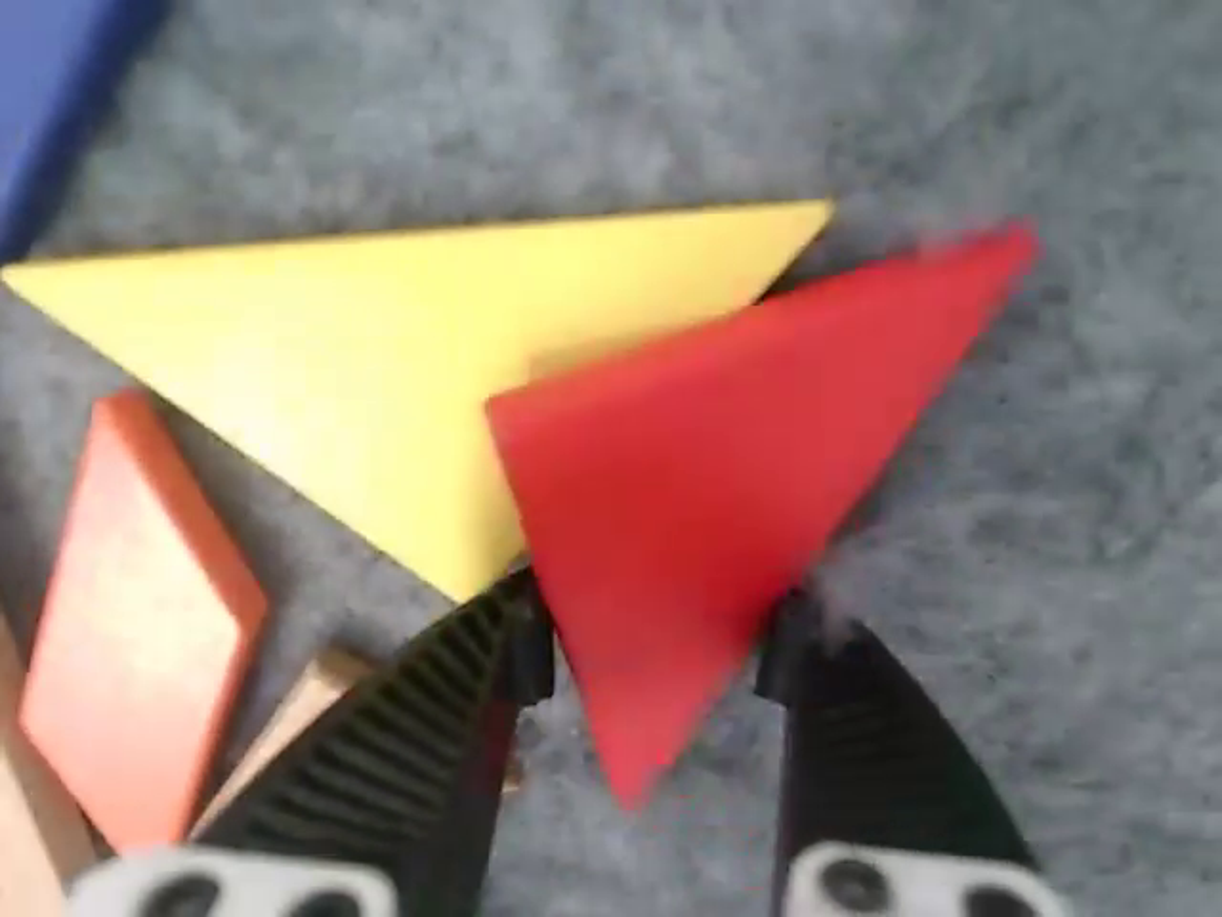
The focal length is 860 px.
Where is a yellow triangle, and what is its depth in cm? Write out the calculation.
Pixel: (346, 358)
Opposite edges: (414, 231), (442, 589)
Apparent span = sqrt((442 - 414)**2 + (589 - 231)**2) = 359 px
True span ~ 4.8 cm
Depth = focal length * true span / apparent span = 860 * 4.8 / 359 = 11.5 cm
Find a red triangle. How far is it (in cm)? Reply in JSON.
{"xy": [684, 472], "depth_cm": 10.6}
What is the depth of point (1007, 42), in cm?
10.1
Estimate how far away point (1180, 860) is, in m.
0.135
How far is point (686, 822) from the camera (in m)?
0.135
